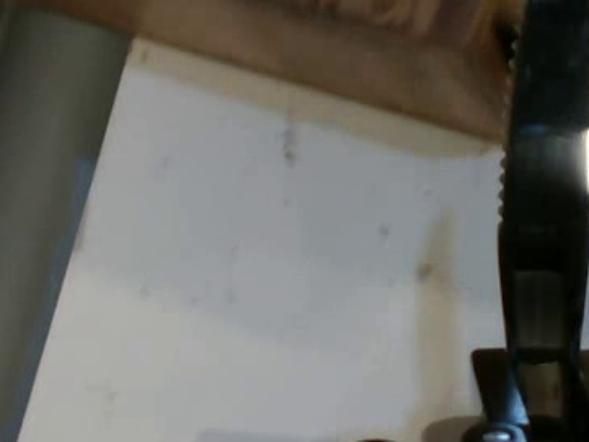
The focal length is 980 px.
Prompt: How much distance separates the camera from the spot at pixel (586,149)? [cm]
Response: About 15.6 cm from the camera.

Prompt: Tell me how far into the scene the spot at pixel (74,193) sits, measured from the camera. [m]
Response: Depth: 0.541 m.

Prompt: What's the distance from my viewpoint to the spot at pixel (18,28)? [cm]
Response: Depth: 57.6 cm.

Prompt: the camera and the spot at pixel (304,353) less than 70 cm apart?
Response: Yes

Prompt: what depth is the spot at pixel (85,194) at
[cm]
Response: Maybe 53.5 cm.

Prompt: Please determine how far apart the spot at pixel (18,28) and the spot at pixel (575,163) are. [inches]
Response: That's roughly 18.7 in.

